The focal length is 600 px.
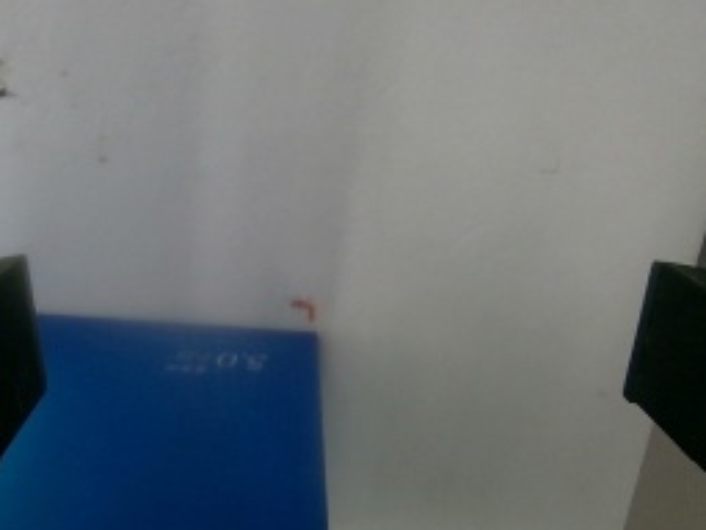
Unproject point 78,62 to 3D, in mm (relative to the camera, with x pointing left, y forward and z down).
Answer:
(95, 196, -70)

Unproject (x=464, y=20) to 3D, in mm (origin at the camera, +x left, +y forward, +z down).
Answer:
(-36, 205, -81)

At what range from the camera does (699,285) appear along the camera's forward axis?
87mm

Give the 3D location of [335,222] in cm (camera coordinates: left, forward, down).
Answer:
(0.7, 22.4, -1.6)

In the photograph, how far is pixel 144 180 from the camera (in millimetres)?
212

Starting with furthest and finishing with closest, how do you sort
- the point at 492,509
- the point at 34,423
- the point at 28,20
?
1. the point at 492,509
2. the point at 28,20
3. the point at 34,423

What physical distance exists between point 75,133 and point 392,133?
11.4 cm

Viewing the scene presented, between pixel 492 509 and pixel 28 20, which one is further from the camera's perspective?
pixel 492 509

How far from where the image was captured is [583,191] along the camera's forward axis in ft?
0.75

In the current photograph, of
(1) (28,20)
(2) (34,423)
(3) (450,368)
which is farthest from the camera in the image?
(3) (450,368)

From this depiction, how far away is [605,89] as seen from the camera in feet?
0.71

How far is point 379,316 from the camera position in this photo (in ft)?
0.78

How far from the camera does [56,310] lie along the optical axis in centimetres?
22.5

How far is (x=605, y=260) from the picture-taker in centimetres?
23.9

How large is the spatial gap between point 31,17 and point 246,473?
0.16 metres

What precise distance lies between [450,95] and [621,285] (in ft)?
0.33

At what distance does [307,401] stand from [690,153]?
0.16 meters

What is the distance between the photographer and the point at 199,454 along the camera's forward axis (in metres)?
0.16

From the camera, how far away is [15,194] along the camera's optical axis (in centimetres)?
20.9

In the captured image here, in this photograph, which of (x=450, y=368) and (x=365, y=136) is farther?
(x=450, y=368)

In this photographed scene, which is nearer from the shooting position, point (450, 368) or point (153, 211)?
point (153, 211)

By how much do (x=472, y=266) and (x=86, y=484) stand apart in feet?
0.51

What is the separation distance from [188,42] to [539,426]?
0.20 m
